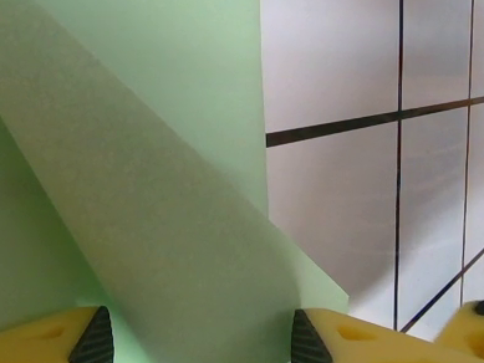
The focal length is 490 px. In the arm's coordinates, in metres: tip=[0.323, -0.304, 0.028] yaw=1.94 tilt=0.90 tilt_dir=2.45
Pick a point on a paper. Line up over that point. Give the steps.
Paper: at (46, 159)
Where the gripper would land: (201, 329)
Offset right in the picture ≈ -0.026 m
Offset up in the picture ≈ 0.034 m
Picture right, in the arm's axes = (cos(yaw), sin(yaw)) = (cos(1.94), sin(1.94)) = (-0.361, 0.933)
Picture up, in the arm's axes = (-sin(yaw), cos(yaw)) = (-0.933, -0.361)
Move = offset right × picture right + offset up × picture up = -0.026 × (-0.361, 0.933) + 0.034 × (-0.933, -0.361) = (-0.022, -0.037) m
Target = tip + move = (0.323, -0.304) + (-0.022, -0.037) = (0.301, -0.341) m
Length of the move = √((-0.022)² + (-0.037)²) = 0.043 m
Lined up before the move (within 0.02 m)? 0.043 ≥ 0.02, so no
